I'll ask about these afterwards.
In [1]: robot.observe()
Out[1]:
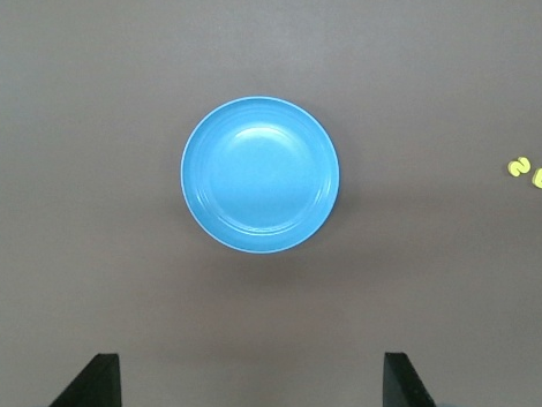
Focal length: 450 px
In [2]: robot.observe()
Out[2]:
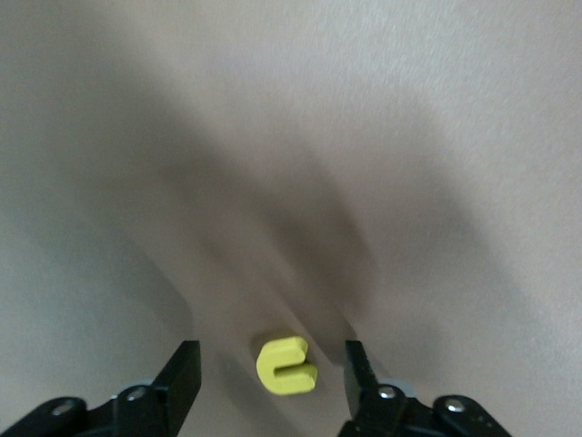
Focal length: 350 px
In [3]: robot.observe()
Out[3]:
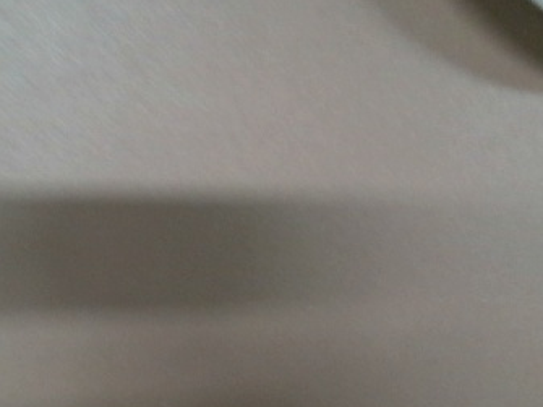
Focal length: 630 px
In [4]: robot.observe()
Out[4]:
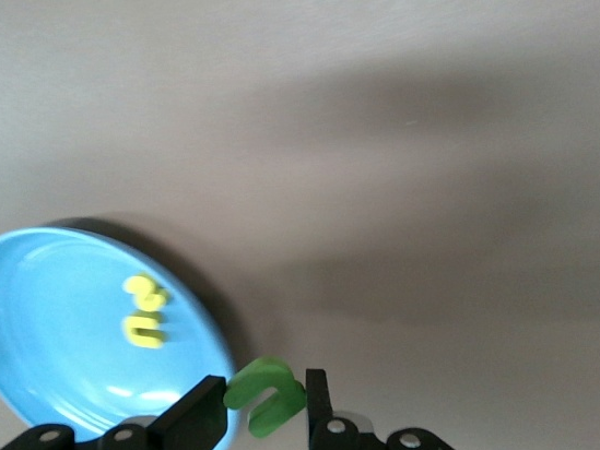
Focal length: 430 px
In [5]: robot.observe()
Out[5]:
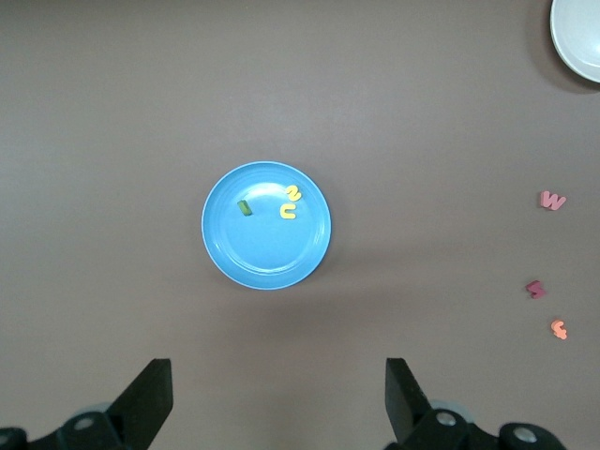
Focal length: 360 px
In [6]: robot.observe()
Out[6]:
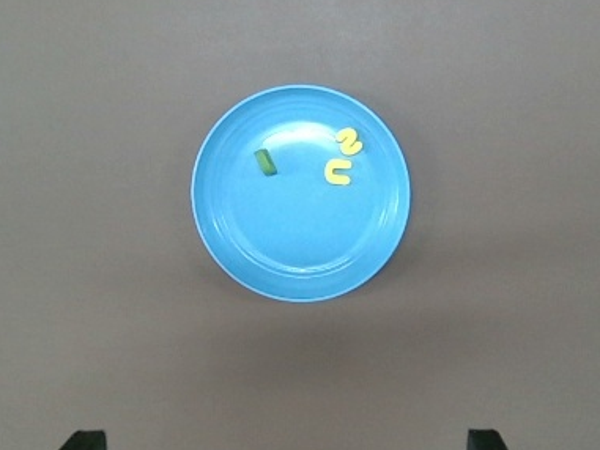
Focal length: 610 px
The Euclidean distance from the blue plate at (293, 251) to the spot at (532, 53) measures 0.283 meters.
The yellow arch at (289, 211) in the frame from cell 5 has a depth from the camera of 0.563 meters.
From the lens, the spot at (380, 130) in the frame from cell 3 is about 0.173 meters away.
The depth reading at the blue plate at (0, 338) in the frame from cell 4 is 0.285 meters.
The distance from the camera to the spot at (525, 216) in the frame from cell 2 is 0.126 meters.
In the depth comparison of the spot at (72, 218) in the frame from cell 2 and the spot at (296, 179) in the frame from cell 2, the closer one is the spot at (296, 179) in the frame from cell 2.
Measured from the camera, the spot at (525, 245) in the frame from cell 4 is 0.195 meters away.
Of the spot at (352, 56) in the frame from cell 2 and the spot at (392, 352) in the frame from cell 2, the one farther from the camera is the spot at (392, 352) in the frame from cell 2.
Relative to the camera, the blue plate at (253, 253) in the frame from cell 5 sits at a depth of 0.574 meters.
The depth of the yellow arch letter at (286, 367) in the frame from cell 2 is 0.161 meters.
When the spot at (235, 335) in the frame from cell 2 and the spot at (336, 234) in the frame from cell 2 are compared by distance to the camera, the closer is the spot at (336, 234) in the frame from cell 2.
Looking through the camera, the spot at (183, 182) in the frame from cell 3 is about 0.159 meters away.
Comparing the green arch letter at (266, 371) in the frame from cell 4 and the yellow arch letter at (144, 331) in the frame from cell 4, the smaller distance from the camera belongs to the green arch letter.
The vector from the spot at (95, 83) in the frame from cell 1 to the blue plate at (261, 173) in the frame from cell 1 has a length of 0.239 meters.
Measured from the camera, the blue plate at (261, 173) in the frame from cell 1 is 0.571 meters away.
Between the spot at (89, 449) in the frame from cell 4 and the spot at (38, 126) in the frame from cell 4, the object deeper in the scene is the spot at (38, 126) in the frame from cell 4.
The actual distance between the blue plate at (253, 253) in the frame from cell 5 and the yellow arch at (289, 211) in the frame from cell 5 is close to 0.087 meters.
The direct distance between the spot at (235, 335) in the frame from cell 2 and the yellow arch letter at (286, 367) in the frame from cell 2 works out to 0.027 meters.
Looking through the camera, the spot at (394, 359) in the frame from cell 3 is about 0.180 meters away.
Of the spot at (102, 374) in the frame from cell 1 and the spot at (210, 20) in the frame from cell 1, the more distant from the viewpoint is the spot at (210, 20) in the frame from cell 1.
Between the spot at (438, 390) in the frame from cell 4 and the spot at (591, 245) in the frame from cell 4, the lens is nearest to the spot at (591, 245) in the frame from cell 4.
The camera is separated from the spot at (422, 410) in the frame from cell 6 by 0.601 meters.
